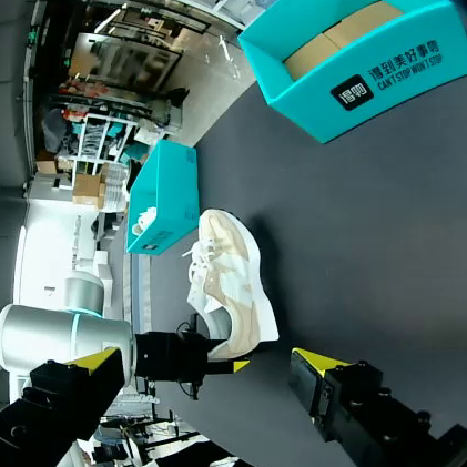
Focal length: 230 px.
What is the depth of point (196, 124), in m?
2.544
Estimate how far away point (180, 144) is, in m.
0.712
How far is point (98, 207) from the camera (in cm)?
280.0
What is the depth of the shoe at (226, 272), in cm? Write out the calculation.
Real size ~ 26.3 cm
Edge pixels: (212, 210), (245, 354)
Size in pixels = sqrt((245 - 212)**2 + (354 - 210)**2) = 148 px
Depth = focal length * real size / size in pixels = 230 * 26.3 / 148 = 40.9 cm
